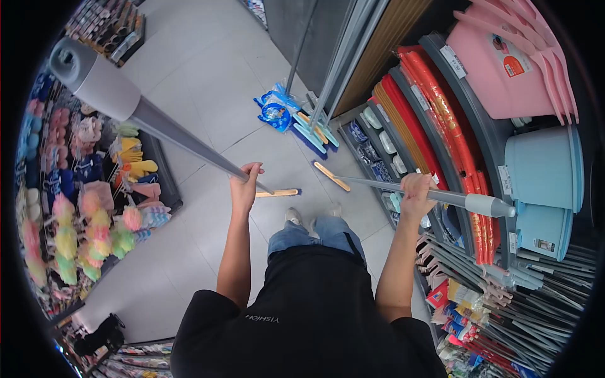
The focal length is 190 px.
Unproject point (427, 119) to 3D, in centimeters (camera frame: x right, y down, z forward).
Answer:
(43.1, -26.7, 58.3)

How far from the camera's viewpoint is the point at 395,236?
38.0 cm

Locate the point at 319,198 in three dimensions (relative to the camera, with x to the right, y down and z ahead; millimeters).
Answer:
(65, 54, 1484)

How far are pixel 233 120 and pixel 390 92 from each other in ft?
4.141

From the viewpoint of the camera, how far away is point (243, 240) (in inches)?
17.01

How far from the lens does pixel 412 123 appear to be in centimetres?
69.1

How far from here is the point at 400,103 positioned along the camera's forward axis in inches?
26.94

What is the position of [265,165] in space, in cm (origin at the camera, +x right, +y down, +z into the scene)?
(-36.3, -20.3, 149.2)

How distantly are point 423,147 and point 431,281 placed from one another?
1.285 m

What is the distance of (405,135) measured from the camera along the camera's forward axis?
781mm

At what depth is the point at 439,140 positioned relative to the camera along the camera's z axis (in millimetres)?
582

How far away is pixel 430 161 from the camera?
0.710 meters

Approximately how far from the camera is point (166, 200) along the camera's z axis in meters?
1.296

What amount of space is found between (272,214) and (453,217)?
123.4 cm

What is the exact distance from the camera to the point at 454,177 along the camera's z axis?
1.954ft

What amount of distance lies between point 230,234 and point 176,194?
1345mm

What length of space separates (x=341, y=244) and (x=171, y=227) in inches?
62.99

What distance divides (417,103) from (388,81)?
0.162m
